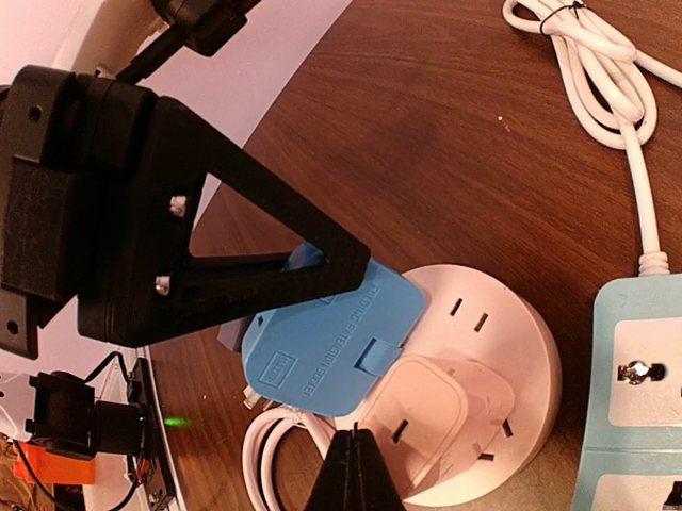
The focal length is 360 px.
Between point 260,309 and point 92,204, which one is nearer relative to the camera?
point 92,204

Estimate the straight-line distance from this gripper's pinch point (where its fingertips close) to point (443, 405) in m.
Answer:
0.028

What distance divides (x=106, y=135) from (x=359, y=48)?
30.0cm

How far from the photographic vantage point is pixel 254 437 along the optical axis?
213 millimetres

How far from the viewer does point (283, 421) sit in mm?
206

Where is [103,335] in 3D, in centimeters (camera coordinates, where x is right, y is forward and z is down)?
(-6.4, 7.9, 2.2)

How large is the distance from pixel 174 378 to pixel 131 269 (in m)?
0.327

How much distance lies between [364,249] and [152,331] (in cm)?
6.9

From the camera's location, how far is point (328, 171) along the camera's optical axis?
0.270m

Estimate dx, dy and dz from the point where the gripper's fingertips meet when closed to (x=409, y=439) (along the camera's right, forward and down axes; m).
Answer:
(0.017, 0.003, 0.000)

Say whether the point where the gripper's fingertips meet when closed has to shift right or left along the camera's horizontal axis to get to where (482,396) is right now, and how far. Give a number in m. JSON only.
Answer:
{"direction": "right", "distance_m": 0.039}

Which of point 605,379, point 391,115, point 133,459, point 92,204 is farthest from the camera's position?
point 133,459

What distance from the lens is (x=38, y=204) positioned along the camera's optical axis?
0.177 ft

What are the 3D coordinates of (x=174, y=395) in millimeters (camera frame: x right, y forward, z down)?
(-184, 336, 152)

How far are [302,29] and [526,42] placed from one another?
0.288m

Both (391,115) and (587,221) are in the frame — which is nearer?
(587,221)

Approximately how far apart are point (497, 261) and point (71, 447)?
0.410 m

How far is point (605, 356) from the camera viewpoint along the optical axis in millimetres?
92

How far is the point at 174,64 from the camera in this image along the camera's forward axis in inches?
13.35

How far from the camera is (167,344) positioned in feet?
1.251

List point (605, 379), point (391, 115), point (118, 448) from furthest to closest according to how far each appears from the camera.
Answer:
point (118, 448)
point (391, 115)
point (605, 379)

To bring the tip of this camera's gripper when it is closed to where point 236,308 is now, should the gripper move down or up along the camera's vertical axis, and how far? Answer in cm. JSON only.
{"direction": "up", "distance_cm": 3.9}

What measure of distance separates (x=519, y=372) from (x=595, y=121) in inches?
4.79

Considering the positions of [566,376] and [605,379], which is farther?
[566,376]

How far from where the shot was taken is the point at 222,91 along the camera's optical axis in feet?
1.234

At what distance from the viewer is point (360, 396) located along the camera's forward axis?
0.142 meters

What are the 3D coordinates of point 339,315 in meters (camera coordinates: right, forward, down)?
(-0.002, 0.126, 0.022)
